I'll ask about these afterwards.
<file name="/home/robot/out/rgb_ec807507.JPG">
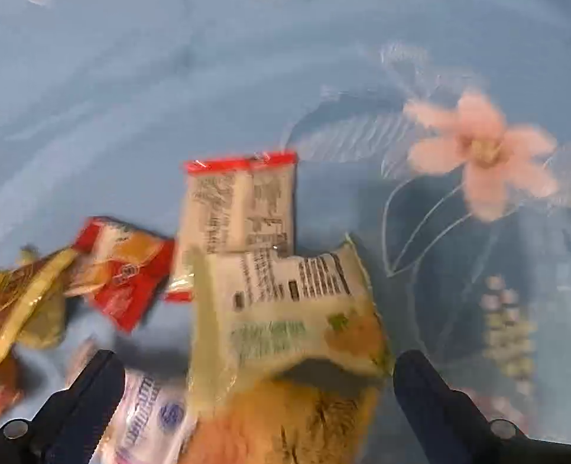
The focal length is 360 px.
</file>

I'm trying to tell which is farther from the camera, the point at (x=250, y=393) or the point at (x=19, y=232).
The point at (x=19, y=232).
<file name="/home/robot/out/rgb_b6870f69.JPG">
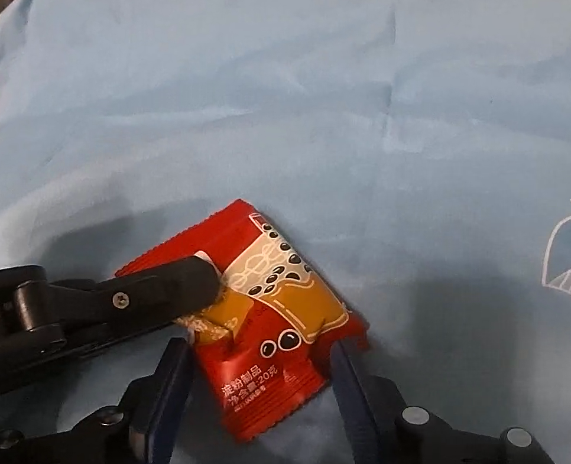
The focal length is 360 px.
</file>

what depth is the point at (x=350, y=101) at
Roughly 0.225 m.
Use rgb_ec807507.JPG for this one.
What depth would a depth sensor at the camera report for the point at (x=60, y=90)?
Roughly 0.323 m.
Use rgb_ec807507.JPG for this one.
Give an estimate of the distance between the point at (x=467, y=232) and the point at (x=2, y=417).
Roughly 0.310 m.
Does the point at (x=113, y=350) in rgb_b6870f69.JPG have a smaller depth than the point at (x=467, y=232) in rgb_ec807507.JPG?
Yes.
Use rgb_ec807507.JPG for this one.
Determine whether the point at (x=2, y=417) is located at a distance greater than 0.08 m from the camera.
Yes.
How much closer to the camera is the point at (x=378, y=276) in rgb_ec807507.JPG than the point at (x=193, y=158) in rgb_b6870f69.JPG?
0.028 m.
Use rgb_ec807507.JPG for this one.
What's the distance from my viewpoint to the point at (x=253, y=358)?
Roughly 0.131 m.
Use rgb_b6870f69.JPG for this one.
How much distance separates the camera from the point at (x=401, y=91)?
Roughly 0.229 m.
